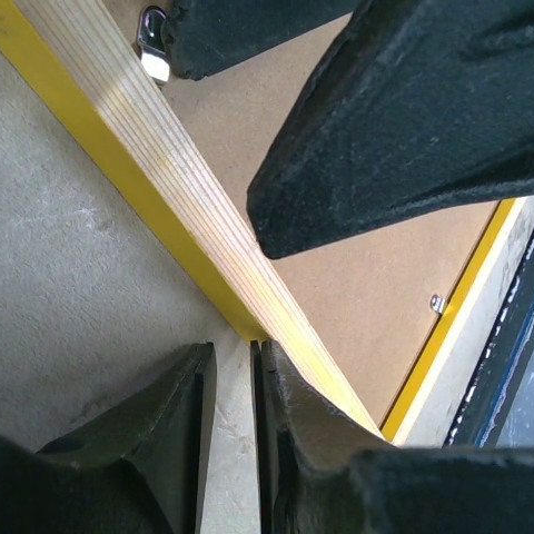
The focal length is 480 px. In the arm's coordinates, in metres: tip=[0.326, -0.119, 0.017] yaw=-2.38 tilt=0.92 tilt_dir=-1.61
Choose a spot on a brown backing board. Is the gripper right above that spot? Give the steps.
Brown backing board: at (362, 283)
Where the gripper would land: (217, 344)
Error right in the picture ≈ 0.076 m
Error up in the picture ≈ 0.006 m
Picture right, in the arm's axes = (cos(yaw), sin(yaw)) = (cos(-2.38), sin(-2.38)) = (-0.724, -0.690)
Picture up, in the arm's axes = (-sin(yaw), cos(yaw)) = (0.690, -0.724)
Move = error right * picture right + error up * picture up = 0.076 * (-0.724, -0.690) + 0.006 * (0.690, -0.724) = (-0.051, -0.057) m
Goal = tip + move = (0.326, -0.119) + (-0.051, -0.057) = (0.275, -0.176) m
Distance to move = sqrt((-0.051)^2 + (-0.057)^2) = 0.076 m
Lined up (within 0.02 m)? 0.076 >= 0.02, so no
